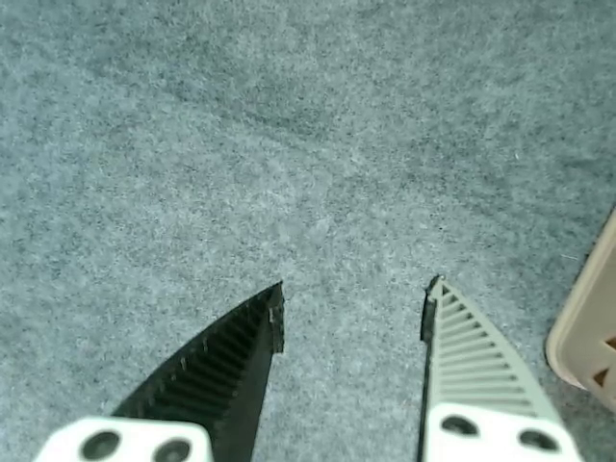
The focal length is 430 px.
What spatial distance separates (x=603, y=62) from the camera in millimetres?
177

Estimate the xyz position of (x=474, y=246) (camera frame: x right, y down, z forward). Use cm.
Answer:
(7.4, 0.7, 19.1)

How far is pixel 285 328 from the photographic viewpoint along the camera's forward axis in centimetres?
19.8

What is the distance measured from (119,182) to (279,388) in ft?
0.387

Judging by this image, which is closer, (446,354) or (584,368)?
(446,354)

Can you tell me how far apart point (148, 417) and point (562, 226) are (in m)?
0.181

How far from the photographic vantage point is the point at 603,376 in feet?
0.536

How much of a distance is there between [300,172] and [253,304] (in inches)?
3.30

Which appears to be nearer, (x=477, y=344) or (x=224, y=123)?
(x=477, y=344)

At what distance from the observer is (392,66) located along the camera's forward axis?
7.14 inches

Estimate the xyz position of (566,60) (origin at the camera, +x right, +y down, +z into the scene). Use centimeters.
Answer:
(10.6, -7.0, 17.8)

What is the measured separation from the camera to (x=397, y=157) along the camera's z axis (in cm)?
18.7

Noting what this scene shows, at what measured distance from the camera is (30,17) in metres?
0.185

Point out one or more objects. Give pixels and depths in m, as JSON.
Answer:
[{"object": "basket", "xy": [587, 327], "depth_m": 0.183}]

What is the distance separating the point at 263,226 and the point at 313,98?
0.194 ft

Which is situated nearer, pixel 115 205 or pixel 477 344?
pixel 477 344

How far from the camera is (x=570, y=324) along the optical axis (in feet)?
0.628

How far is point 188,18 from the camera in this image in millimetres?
182
